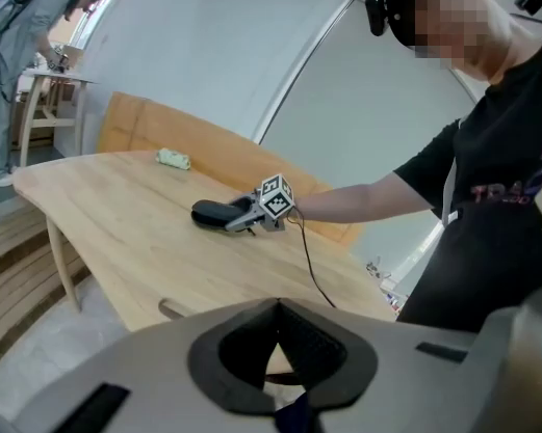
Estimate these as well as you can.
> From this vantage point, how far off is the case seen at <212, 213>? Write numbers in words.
forty-one centimetres
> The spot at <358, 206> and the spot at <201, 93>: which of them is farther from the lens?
the spot at <201, 93>
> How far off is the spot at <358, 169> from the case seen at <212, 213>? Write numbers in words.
ninety-six centimetres
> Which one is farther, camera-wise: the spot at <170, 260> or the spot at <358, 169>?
the spot at <358, 169>
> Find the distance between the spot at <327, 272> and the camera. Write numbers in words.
fifty-five centimetres
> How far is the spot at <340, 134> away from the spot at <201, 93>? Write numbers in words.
eighty-seven centimetres
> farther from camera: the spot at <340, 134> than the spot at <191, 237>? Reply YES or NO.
YES
